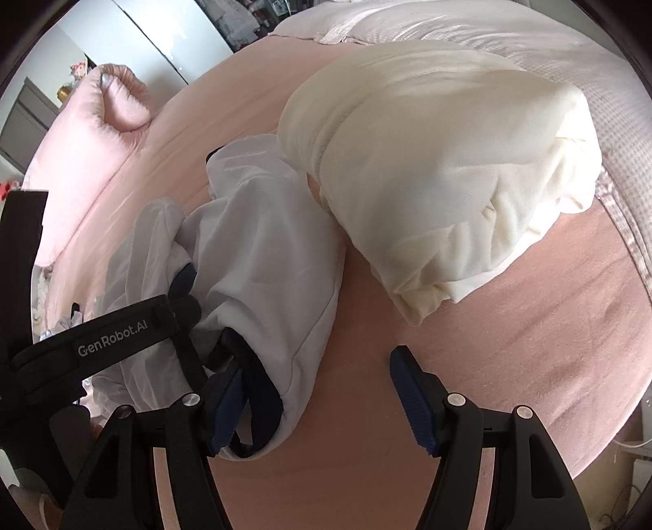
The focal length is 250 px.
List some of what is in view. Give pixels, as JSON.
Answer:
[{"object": "pale quilt", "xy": [508, 45]}, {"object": "navy band", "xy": [261, 390]}]

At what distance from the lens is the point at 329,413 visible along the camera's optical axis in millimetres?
119

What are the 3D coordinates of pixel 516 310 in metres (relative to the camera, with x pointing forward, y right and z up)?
(0.099, 0.093, -0.013)

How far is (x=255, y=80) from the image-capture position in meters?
0.36

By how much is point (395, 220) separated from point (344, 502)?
0.447 feet

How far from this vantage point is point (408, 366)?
0.10 meters

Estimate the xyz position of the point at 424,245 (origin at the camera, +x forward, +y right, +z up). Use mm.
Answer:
(70, 29, 11)

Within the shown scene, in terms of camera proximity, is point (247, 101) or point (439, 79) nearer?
point (439, 79)

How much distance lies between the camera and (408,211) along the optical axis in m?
0.07

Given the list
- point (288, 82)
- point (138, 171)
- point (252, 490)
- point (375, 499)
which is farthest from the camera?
point (138, 171)

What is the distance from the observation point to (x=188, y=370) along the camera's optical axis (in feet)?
0.37

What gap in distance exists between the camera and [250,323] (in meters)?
0.11

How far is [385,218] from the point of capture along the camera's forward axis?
2.77 inches

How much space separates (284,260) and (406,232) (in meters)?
0.07

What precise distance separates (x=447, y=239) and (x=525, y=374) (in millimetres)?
83

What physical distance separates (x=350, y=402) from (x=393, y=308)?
51 millimetres

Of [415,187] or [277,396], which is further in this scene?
[277,396]

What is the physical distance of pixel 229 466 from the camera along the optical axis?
126 millimetres
